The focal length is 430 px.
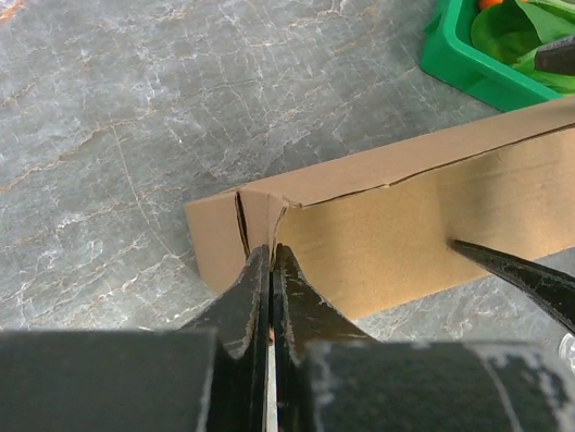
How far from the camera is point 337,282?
0.17 meters

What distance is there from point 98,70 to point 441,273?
301mm

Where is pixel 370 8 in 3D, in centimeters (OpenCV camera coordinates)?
(8.3, -20.9, 42.2)

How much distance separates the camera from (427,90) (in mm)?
427

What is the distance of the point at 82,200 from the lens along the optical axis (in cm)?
31.7

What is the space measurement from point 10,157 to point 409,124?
13.52 inches

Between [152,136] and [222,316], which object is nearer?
[222,316]

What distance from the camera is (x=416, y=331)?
0.38 metres

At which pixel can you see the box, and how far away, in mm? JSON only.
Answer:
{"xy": [412, 224], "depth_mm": 183}

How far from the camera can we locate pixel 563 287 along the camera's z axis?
0.14 m

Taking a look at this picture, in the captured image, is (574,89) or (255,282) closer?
(255,282)

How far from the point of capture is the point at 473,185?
7.52 inches

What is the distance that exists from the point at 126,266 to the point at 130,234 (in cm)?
2.4

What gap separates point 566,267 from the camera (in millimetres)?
443

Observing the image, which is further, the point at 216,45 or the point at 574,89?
the point at 574,89

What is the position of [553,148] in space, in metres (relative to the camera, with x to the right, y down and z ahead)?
(0.127, -0.032, 0.203)

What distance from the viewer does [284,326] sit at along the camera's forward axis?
0.270 ft

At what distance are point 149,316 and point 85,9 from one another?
0.25 m
